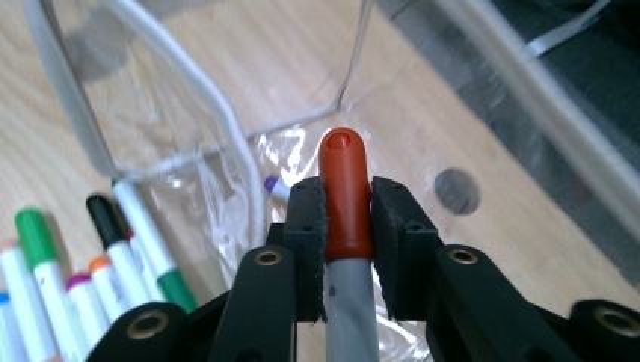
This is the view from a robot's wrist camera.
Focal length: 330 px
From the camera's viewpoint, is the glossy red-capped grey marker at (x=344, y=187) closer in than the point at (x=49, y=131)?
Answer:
Yes.
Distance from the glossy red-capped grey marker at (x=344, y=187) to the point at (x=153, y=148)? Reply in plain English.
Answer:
~238 millimetres
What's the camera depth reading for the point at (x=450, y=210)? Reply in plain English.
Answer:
It's roughly 317 millimetres from the lens.
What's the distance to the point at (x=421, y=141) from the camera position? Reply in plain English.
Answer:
340 millimetres or so.
